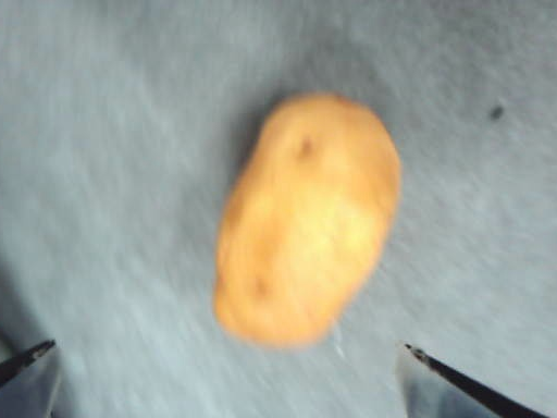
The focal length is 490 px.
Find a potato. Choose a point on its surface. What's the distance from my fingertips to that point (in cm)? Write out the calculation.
Where the fingertips would meet: pixel (237, 354), depth ≈ 13.4 cm
Potato: pixel (310, 209), depth ≈ 16.1 cm
Ahead = object depth - fingertip depth = 16.1 - 13.4 = 2.7 cm
Right of the fingertips ≈ 2.4 cm
Down from the fingertips ≈ -4.2 cm
Total distance = √(ahead² + right² + down²) = √(2.7² + 2.4² + (-4.2)²) = 5.5 cm
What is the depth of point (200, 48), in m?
0.204
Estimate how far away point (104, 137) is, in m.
0.229
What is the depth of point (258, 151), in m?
0.177
